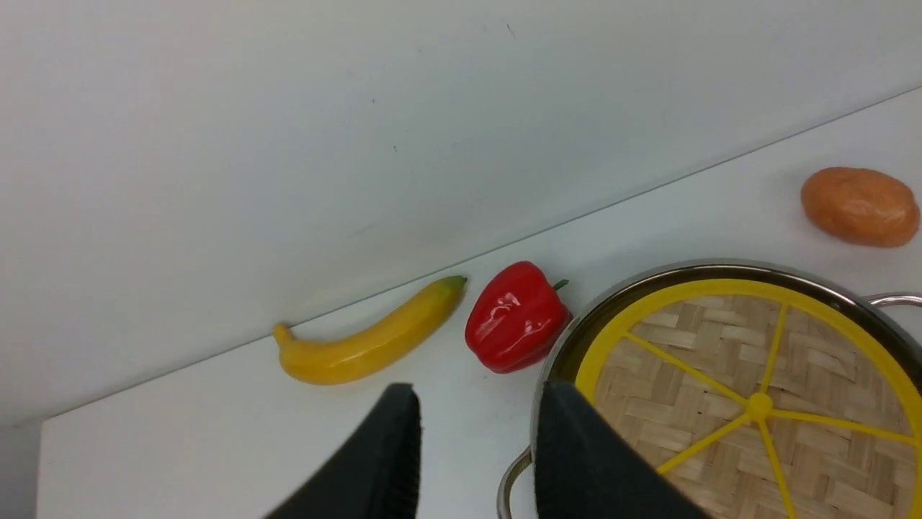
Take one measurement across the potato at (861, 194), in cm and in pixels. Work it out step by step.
True size ~ 6.5 cm
Opposite edges: (854, 243), (865, 168)
Size in the image = sqrt((865 - 854)**2 + (243 - 168)**2) = 76 px
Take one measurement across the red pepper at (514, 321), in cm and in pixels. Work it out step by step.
True size ~ 8.8 cm
Opposite edges: (486, 365), (545, 277)
Size in the image = sqrt((545 - 486)**2 + (365 - 277)**2) = 106 px
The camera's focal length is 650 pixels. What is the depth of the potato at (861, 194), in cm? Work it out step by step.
Depth = focal length * true size / size in the image = 650 * 6.5 / 76 = 55.6 cm
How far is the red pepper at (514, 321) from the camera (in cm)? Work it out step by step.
Depth = focal length * true size / size in the image = 650 * 8.8 / 106 = 54.0 cm
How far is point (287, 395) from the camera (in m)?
0.592
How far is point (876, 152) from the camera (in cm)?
65.1
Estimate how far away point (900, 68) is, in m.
0.636
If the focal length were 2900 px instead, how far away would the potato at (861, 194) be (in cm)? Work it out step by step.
Depth = focal length * true size / size in the image = 2900 * 6.5 / 76 = 248.0 cm
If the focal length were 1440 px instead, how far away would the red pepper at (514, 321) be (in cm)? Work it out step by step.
Depth = focal length * true size / size in the image = 1440 * 8.8 / 106 = 119.5 cm
